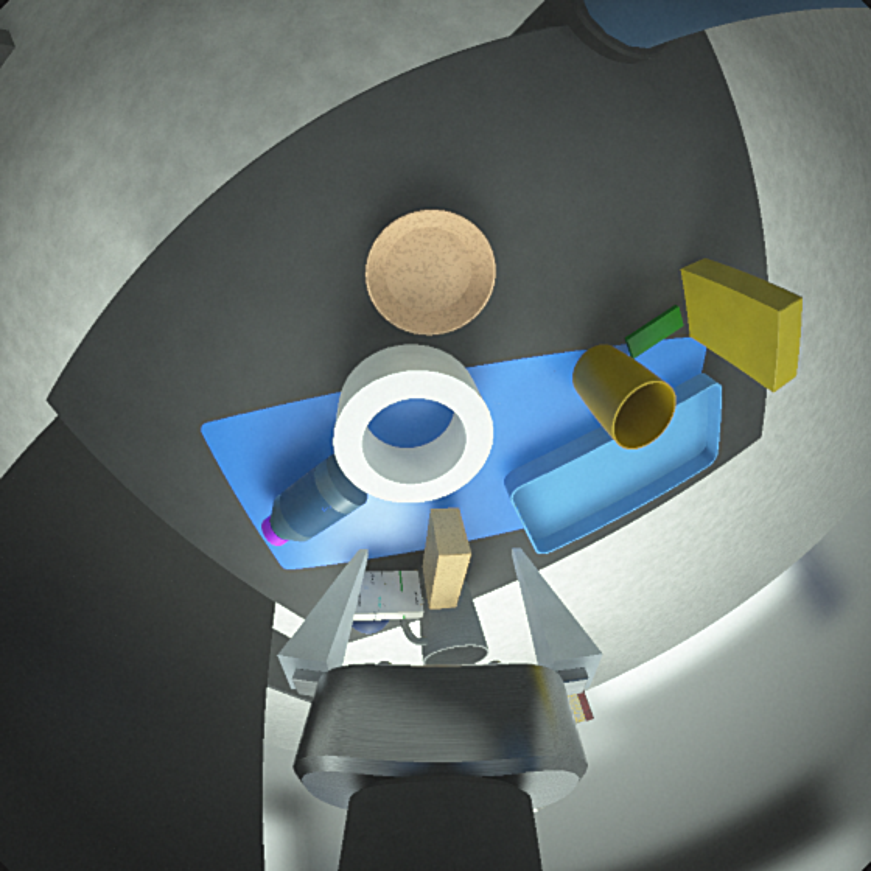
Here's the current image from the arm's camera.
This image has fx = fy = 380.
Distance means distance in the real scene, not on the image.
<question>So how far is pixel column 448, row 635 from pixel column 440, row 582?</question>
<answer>~81 mm</answer>
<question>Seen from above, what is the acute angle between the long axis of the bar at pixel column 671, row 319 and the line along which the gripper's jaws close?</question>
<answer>~33 degrees</answer>
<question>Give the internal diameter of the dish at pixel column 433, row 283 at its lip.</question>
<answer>~83 mm</answer>
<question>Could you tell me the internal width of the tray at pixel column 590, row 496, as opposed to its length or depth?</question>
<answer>~123 mm</answer>
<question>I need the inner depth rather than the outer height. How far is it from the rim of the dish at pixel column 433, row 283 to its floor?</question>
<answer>~16 mm</answer>
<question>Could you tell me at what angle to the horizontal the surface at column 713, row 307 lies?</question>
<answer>~90 degrees</answer>
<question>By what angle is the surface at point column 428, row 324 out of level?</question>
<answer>~56 degrees</answer>
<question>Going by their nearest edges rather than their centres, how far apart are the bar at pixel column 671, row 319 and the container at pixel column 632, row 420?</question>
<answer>~8 mm</answer>
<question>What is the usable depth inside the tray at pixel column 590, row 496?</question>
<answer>~22 mm</answer>
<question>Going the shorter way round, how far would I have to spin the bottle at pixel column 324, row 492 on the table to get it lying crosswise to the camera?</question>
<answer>~36 degrees</answer>
